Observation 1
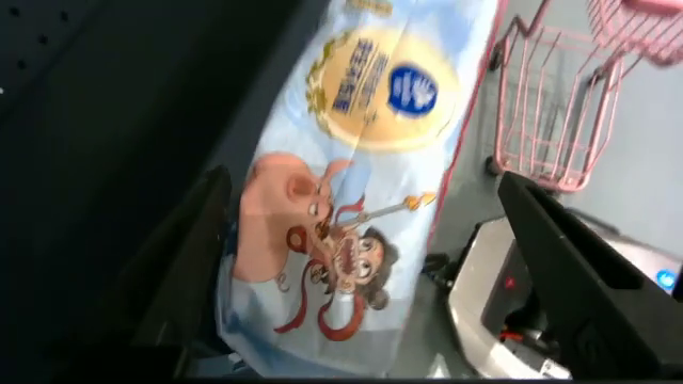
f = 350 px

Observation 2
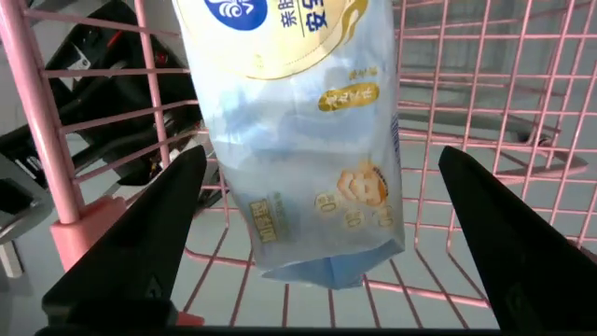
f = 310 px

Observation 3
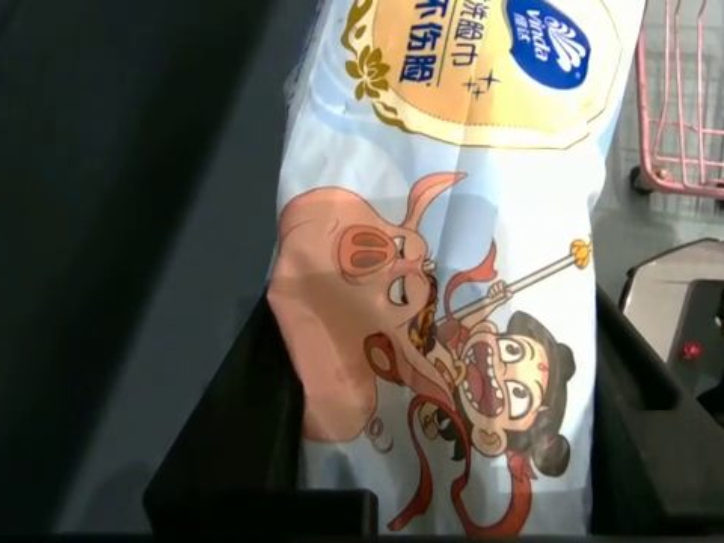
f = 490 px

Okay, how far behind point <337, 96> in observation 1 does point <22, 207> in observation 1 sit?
around 11.5 centimeters
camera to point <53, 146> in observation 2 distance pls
around 12.1 centimeters
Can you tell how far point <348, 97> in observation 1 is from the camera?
around 12.3 centimeters
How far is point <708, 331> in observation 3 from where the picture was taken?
around 84.2 centimeters
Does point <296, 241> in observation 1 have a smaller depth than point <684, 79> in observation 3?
yep
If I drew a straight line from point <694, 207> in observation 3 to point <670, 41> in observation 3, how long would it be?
around 43.8 centimeters
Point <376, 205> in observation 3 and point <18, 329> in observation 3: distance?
around 21.3 centimeters
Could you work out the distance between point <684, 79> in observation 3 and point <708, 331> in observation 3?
around 68.3 centimeters
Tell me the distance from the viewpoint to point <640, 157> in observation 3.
around 112.3 centimeters
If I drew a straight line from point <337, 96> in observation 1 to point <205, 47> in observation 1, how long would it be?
around 21.0 centimeters
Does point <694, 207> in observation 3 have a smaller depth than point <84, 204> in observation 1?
nope
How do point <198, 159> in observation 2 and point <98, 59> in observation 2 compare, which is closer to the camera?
point <198, 159> in observation 2
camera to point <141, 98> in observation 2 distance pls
around 71.6 centimeters
